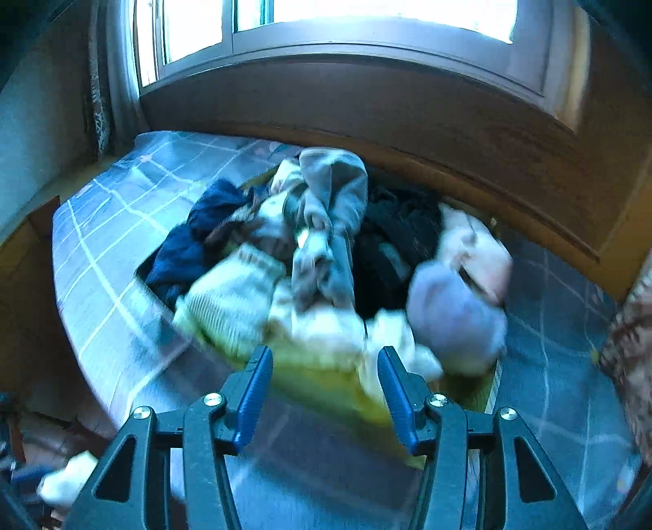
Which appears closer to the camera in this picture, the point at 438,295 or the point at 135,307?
the point at 438,295

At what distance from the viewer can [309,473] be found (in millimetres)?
129

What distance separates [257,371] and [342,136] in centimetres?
40.8

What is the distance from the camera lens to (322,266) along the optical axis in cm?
15.8

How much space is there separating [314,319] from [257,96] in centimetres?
49.2

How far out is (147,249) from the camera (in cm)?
25.5

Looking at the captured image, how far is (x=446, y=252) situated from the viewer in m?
0.185

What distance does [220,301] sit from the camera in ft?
0.526

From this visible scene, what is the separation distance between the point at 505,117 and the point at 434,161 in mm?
138

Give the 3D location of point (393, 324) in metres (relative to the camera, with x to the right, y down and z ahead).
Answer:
(0.044, 0.026, 0.155)

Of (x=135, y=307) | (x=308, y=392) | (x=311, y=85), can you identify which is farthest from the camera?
(x=311, y=85)

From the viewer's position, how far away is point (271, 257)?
188 mm

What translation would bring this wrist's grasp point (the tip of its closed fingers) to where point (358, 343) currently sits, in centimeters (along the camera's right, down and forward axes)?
(2.0, -0.1, 1.9)

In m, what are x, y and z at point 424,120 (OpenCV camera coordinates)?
(0.144, -0.236, 0.286)

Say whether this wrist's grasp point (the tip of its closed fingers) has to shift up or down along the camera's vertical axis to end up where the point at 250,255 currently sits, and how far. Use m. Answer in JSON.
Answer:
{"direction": "up", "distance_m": 0.059}

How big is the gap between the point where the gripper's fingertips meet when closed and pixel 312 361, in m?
0.029

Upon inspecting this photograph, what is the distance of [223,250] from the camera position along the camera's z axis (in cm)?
19.2

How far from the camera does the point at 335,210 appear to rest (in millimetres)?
177

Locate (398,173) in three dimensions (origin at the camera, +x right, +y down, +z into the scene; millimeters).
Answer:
(118, -177, 361)

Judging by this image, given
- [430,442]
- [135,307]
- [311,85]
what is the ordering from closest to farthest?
1. [430,442]
2. [135,307]
3. [311,85]

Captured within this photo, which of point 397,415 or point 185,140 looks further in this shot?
point 185,140

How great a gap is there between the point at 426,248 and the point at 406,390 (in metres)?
0.140

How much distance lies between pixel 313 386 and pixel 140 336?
16.7 centimetres

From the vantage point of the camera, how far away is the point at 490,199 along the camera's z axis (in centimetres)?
29.8

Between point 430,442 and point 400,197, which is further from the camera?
point 400,197

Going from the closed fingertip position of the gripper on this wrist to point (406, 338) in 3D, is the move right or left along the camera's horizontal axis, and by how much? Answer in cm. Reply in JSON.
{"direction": "right", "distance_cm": 5.0}
